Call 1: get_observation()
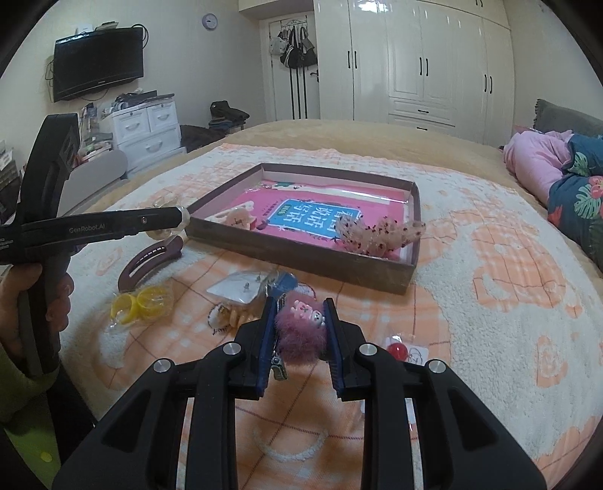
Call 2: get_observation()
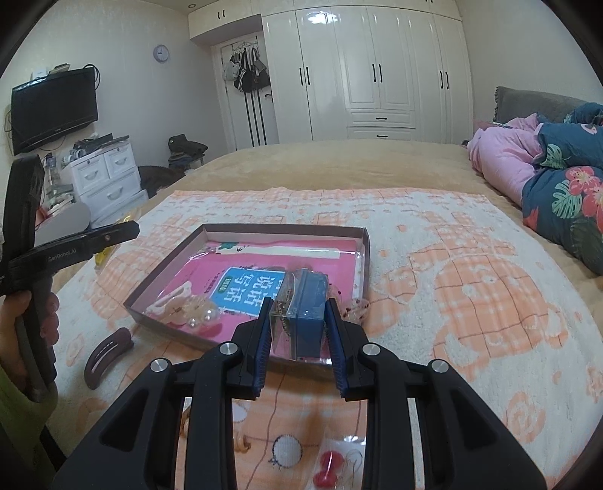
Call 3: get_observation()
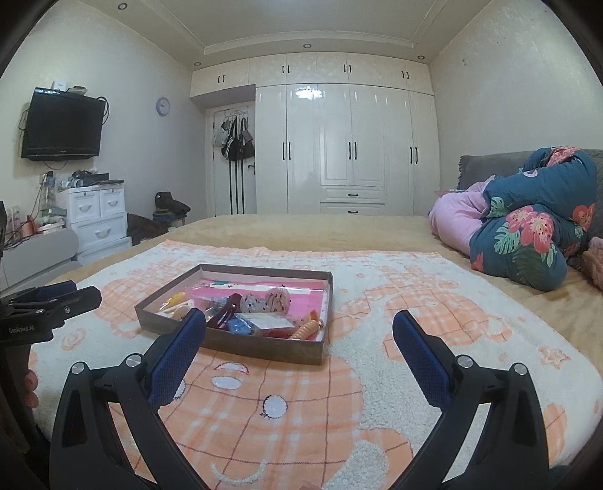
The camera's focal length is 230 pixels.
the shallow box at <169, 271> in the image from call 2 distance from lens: 1.1 feet
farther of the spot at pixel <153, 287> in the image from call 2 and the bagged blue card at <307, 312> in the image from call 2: the spot at pixel <153, 287> in the image from call 2
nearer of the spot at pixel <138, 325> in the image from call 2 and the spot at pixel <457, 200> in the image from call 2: the spot at pixel <138, 325> in the image from call 2
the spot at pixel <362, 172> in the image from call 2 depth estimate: 2.4 feet
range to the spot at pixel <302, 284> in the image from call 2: 0.4 feet
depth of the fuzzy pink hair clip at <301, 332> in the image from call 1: 0.3 feet
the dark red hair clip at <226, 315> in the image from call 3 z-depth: 1.1 feet
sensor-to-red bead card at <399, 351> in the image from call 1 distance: 0.5 feet
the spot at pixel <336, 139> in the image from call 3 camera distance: 8.4 feet
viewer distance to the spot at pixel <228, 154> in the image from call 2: 4.7 feet
